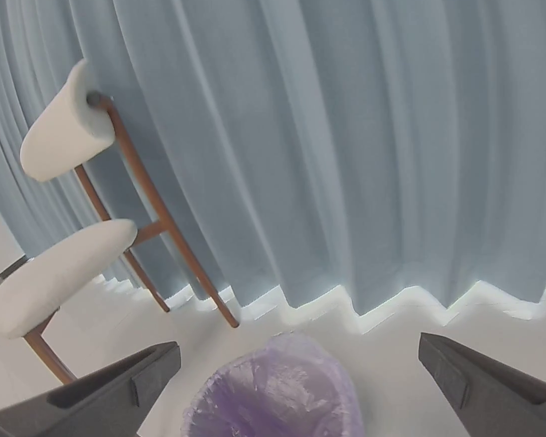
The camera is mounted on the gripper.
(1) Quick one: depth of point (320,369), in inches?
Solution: ~12.5 inches
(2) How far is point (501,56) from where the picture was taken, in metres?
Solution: ~0.267 metres
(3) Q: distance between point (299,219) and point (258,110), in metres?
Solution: ~0.279 metres
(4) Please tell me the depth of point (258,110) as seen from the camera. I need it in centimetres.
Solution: ~53.1 centimetres
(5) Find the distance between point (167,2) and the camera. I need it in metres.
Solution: ~0.444 metres
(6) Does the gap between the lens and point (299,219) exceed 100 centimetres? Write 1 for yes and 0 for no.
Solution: 0
